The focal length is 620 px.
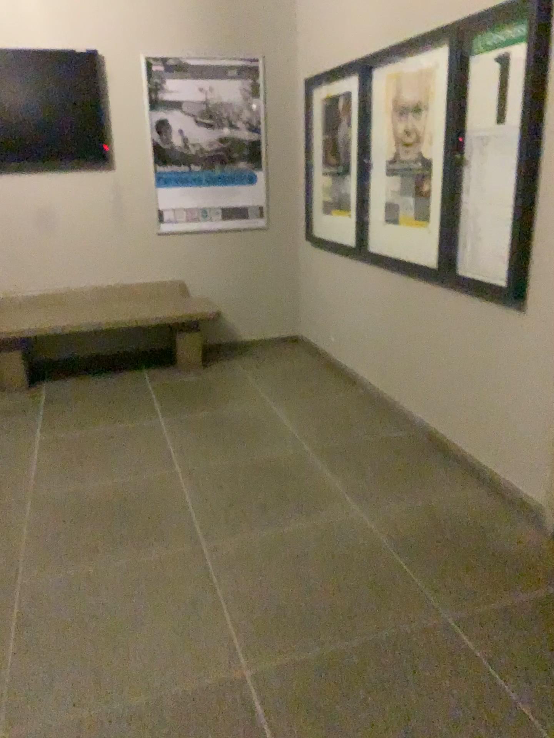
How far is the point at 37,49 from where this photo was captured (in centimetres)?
411

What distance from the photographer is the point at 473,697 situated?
5.62 feet

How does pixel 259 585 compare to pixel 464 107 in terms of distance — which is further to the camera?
pixel 464 107

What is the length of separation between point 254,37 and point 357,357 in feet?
8.18

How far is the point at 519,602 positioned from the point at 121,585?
4.54 feet

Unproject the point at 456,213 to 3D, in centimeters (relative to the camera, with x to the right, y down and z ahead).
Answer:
(84, -69, 288)

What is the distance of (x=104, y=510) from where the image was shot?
272 cm

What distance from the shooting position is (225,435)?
11.3 feet

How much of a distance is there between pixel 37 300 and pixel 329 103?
247 cm

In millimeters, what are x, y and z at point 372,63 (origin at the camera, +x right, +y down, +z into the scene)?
(540, -1666, 3467)

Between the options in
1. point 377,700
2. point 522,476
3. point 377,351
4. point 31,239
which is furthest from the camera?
point 31,239

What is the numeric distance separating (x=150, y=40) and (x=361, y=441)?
3.15 metres

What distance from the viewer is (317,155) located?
14.4 ft

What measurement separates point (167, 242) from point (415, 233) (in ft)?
7.02

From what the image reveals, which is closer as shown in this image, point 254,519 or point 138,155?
point 254,519

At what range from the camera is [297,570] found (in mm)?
2293

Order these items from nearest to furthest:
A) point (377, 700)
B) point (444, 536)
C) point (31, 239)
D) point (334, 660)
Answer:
point (377, 700) < point (334, 660) < point (444, 536) < point (31, 239)

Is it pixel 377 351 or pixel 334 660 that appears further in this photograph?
pixel 377 351

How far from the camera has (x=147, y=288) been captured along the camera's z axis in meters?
4.74

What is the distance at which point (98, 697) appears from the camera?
69.4 inches

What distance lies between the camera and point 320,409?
12.3ft

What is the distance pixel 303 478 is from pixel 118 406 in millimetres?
1480

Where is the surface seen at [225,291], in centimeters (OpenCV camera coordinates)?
(-40, -55, 493)
